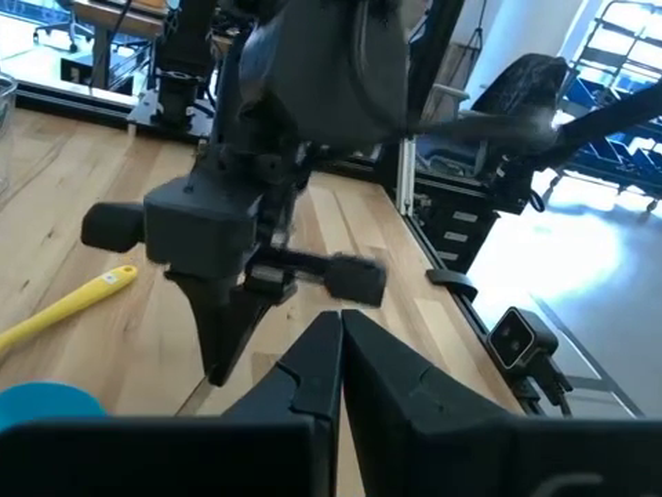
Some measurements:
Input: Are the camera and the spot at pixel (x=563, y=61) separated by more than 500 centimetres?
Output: no
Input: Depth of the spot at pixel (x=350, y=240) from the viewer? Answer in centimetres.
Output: 56.1
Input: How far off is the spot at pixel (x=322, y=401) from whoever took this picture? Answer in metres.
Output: 0.062
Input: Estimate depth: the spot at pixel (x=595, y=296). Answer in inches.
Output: 107.2
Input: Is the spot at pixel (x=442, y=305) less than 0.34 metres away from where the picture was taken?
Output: no
